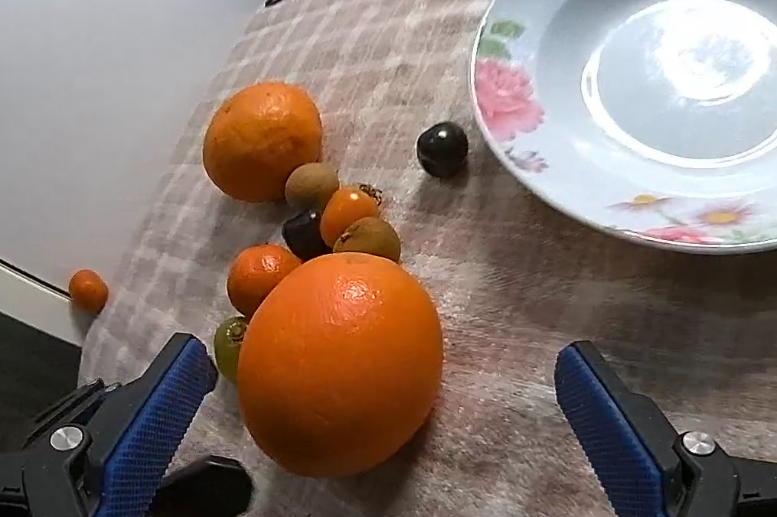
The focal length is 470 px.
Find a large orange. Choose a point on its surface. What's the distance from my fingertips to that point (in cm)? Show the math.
Where the fingertips would meet: pixel (380, 344), depth: about 12.9 cm
Large orange: pixel (341, 350), depth: about 12.3 cm
Ahead = object depth - fingertip depth = 12.3 - 12.9 = -0.6 cm
Right of the fingertips: about -1.0 cm
Down from the fingertips: about 0.0 cm
Straight-line distance = sqrt(ahead^2 + right^2 + down^2) = sqrt((-0.6)^2 + (-1.0)^2 + 0.0^2) = 1.2 cm
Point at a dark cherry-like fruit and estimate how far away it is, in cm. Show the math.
Position in the image: (439, 146)
Edge pixels: (442, 122), (442, 177)
Span in pixels = 177 - 122 = 55 px
Real span: about 2.3 cm
Depth = focal length * real span / span in pixels = 470 * 2.3 / 55 = 19.7 cm
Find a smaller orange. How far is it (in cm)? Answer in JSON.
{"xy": [260, 267], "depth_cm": 20.5}
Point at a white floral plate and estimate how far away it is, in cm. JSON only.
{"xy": [690, 74], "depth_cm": 14.8}
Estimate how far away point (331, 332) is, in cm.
12.5
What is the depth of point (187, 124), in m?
0.422
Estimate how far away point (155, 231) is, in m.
0.354
